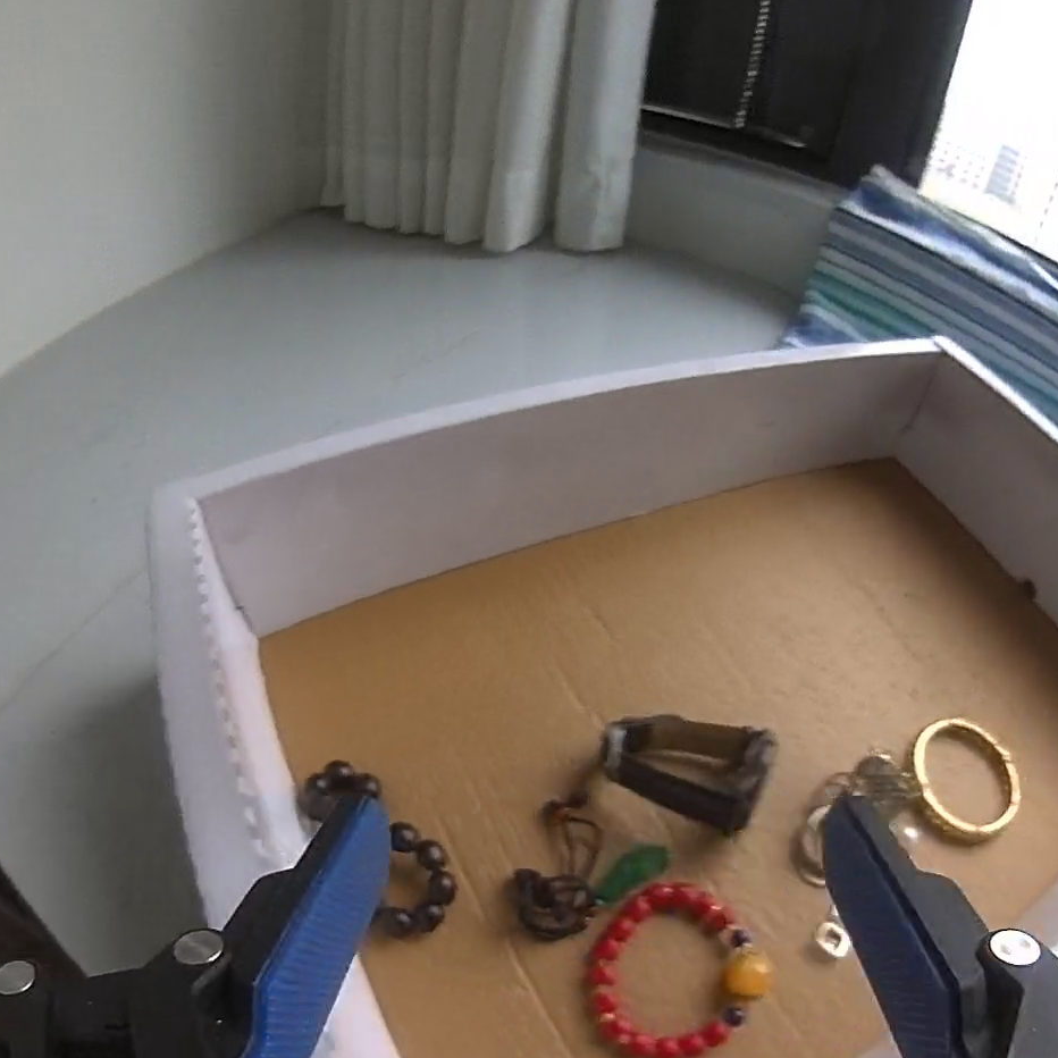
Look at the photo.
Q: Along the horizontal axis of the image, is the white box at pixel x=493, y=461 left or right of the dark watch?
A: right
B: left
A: B
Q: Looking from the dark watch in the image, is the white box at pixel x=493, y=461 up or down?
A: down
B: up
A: B
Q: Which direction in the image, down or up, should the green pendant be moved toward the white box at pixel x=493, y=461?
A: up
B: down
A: A
